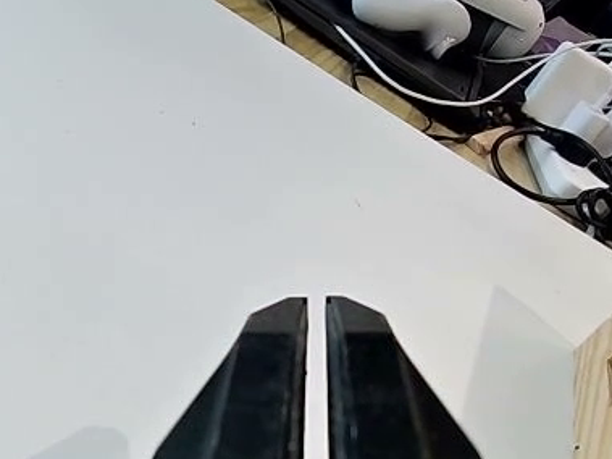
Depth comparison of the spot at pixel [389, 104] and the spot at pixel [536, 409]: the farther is the spot at pixel [389, 104].
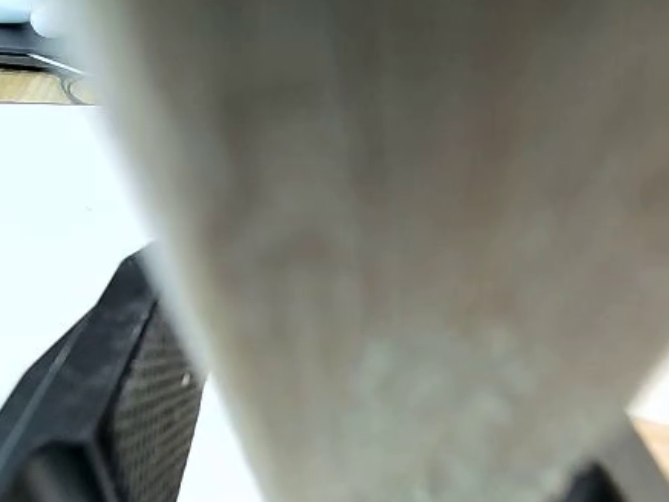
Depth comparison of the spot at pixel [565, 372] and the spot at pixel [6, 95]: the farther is the spot at pixel [6, 95].
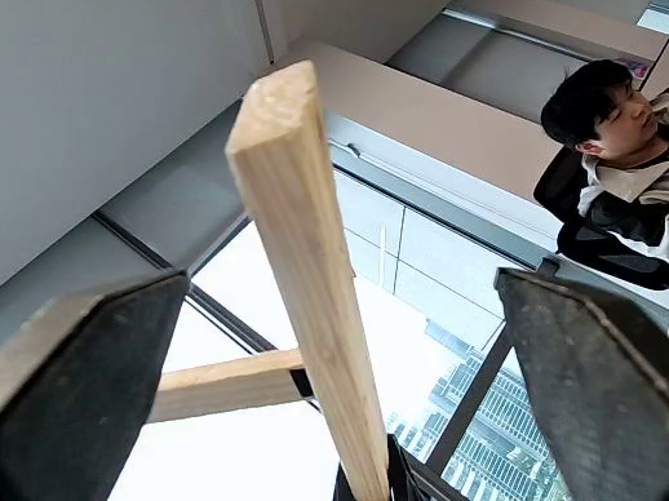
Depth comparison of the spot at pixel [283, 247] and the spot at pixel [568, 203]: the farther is the spot at pixel [568, 203].
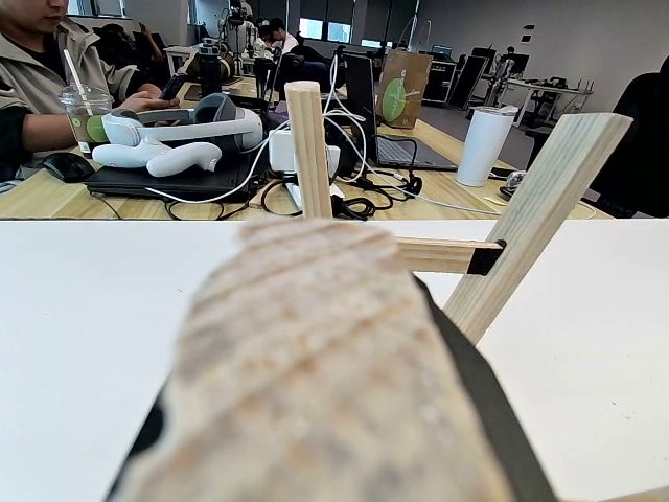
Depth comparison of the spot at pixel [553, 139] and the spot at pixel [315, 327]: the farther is the spot at pixel [553, 139].
